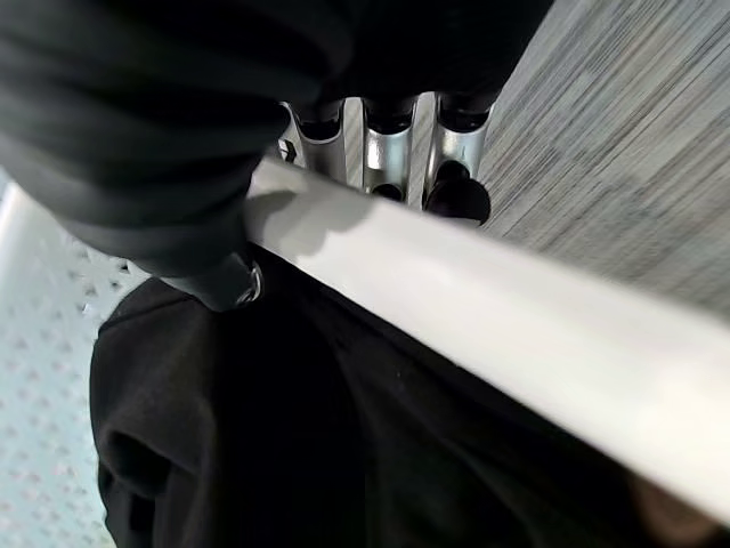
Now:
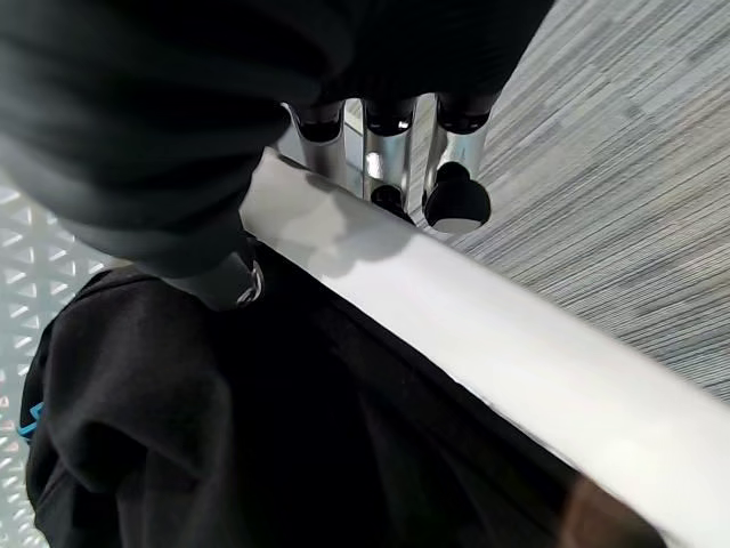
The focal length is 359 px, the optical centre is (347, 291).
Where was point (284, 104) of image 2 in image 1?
on the gripper
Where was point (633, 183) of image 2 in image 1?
hidden
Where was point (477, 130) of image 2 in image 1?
on the gripper
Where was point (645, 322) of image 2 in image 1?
hidden
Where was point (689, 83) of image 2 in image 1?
hidden
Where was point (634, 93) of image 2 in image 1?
hidden
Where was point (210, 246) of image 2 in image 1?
on the gripper
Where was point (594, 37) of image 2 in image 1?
hidden
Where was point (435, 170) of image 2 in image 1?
on the gripper
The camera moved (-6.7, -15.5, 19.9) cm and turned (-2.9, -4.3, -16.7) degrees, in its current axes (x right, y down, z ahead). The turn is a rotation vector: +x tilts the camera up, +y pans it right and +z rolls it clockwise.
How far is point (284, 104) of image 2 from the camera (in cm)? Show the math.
Match in image 1: it moves with the camera, so can't triangulate
Estimated depth ≈ 7.4 cm
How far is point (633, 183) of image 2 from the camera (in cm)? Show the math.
Match in image 1: hidden, so can't triangulate
Estimated depth ≈ 67.3 cm
